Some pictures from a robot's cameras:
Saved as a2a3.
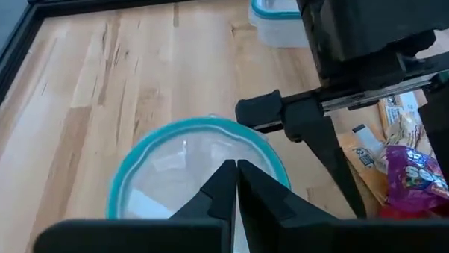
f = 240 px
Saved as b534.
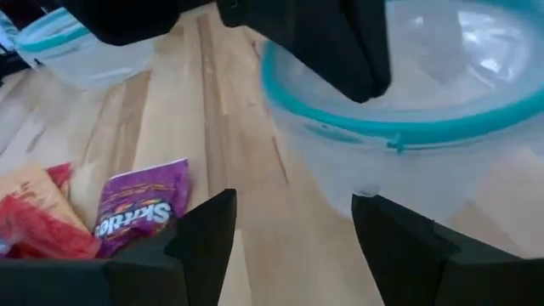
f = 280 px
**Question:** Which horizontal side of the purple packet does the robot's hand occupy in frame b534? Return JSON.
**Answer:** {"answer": "right"}

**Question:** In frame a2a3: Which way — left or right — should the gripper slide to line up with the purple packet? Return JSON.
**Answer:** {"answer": "right"}

